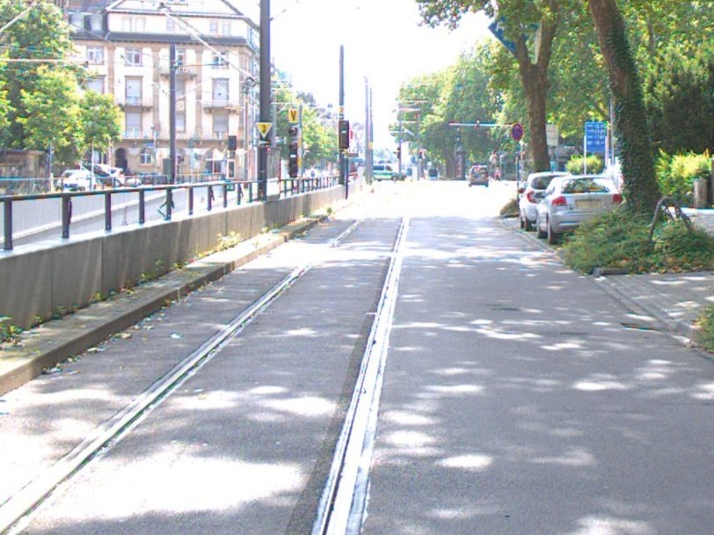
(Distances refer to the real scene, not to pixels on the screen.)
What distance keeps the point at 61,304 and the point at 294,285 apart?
20.1 ft

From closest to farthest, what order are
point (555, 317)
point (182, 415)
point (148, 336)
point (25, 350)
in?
point (182, 415), point (25, 350), point (148, 336), point (555, 317)

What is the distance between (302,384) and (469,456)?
8.49 ft

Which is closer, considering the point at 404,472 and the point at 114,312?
the point at 404,472

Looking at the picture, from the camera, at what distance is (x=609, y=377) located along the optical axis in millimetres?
10820

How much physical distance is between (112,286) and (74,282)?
5.74ft

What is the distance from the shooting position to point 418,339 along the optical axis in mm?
13086

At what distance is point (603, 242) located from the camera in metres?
23.2

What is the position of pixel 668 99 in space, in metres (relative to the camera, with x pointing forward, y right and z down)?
(57.96, 12.91, -6.63)

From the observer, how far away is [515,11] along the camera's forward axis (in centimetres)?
4439

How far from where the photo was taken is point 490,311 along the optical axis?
15.9m

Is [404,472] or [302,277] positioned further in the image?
[302,277]

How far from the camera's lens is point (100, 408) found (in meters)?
9.45

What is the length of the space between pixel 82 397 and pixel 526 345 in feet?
14.9

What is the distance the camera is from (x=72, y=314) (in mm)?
14015

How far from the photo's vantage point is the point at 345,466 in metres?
7.58

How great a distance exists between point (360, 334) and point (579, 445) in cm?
569

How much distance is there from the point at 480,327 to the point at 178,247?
688cm

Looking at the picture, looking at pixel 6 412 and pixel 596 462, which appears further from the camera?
pixel 6 412

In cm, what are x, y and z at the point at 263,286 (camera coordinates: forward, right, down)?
(1935, -125, 24)

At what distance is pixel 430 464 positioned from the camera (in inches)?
299

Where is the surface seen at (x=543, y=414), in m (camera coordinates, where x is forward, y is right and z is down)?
(9.25, 1.22, 0.91)

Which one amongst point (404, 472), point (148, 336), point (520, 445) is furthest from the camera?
point (148, 336)
